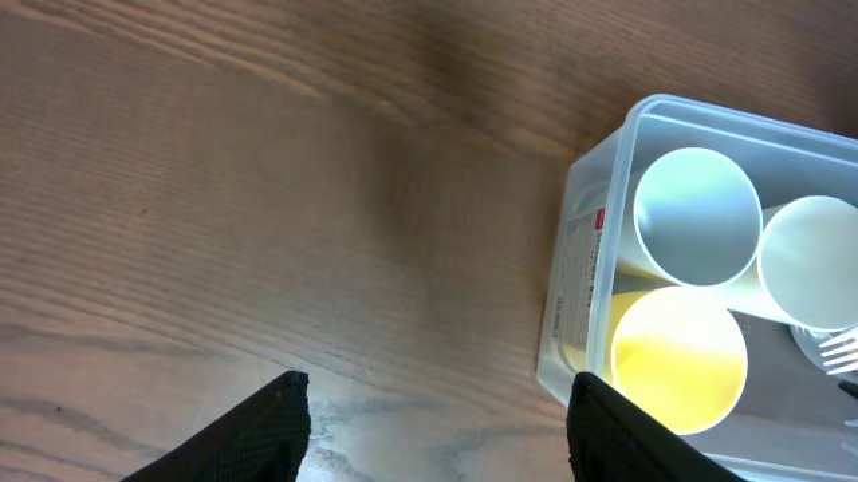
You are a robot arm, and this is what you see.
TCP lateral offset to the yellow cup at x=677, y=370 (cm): 14 to the right
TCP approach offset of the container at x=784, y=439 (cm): 15
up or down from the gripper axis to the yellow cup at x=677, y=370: down
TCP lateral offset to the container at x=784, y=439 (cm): 26 to the right
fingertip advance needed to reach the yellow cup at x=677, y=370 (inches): 4
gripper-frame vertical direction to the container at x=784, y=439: down
